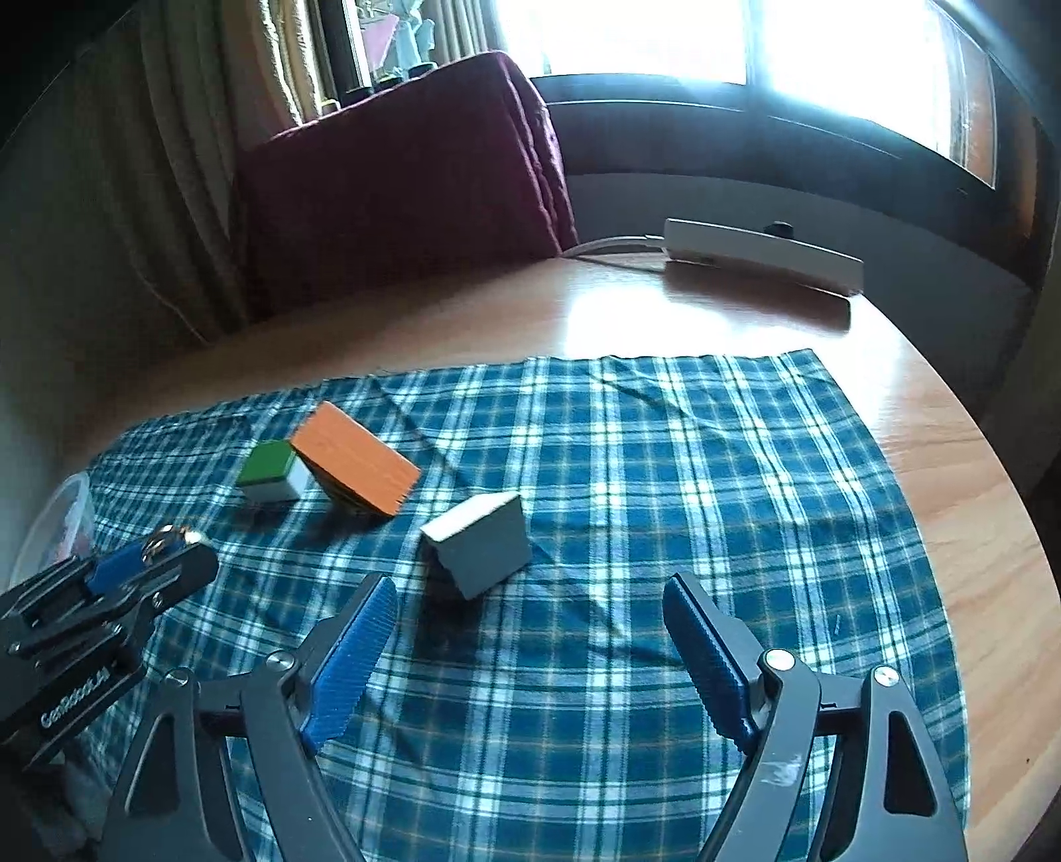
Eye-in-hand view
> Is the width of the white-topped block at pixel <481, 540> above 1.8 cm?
yes
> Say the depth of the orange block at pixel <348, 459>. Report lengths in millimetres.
172 mm
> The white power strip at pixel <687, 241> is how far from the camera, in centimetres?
29.9 cm
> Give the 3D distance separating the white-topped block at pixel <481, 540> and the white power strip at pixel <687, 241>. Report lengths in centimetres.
31.5 cm
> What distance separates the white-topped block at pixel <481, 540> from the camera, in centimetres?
13.1 cm
